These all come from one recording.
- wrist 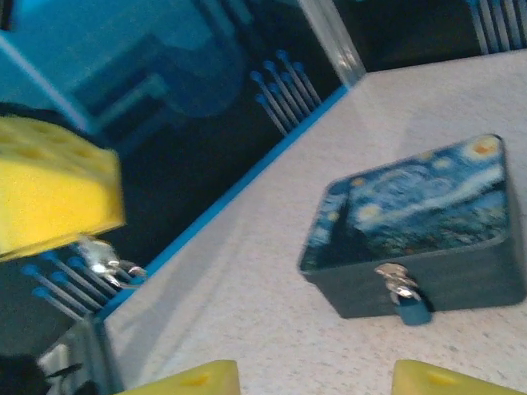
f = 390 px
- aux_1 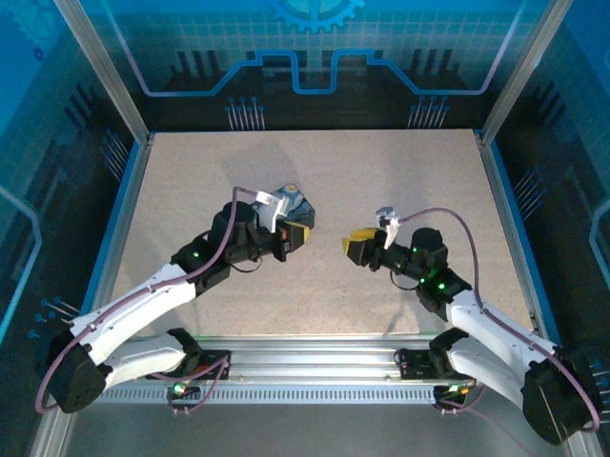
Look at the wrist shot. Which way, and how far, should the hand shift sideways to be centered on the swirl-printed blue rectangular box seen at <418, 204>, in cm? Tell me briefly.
Probably 8.6cm right.

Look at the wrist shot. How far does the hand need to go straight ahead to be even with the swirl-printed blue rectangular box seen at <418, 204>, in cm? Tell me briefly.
Estimated 22.9cm.

